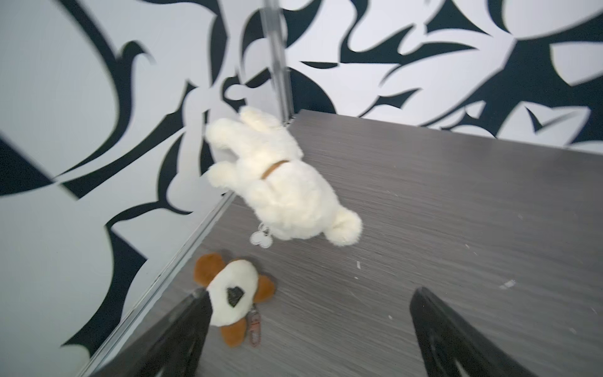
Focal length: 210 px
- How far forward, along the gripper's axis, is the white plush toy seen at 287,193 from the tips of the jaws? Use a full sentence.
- The remaining forward travel before the fingers are even with the white plush toy seen at 287,193 is 16.7cm.
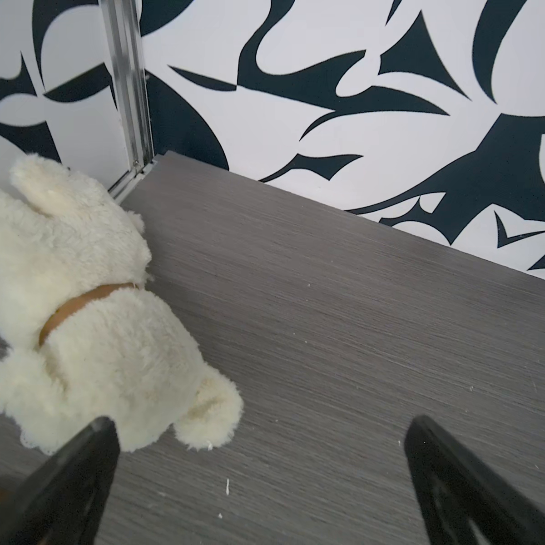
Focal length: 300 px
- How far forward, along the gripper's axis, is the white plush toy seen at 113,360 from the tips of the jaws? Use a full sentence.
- The remaining forward travel before the fingers are even with the white plush toy seen at 113,360 is 8.7cm.
